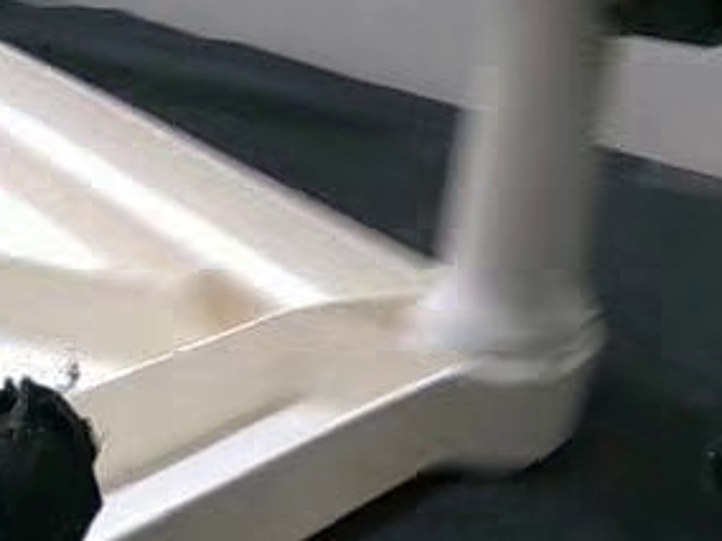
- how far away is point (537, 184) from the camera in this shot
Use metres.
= 0.282
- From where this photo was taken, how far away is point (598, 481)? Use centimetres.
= 30.4
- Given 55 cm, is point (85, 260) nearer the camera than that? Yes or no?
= yes
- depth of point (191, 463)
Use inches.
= 10.0
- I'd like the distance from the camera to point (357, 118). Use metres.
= 0.582
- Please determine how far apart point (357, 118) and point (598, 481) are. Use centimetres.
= 32.3
